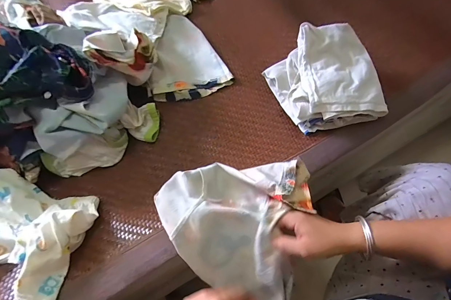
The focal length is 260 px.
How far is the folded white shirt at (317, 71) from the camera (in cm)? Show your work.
Endpoints: (303, 22), (359, 123)
Real size ≈ 21.8 cm
Size in pixels = √((359 − 303)² + (123 − 22)²) = 115 px
Distance from the camera = focal length × real size / size in pixels = 260 × 21.8 / 115 = 49.3 cm
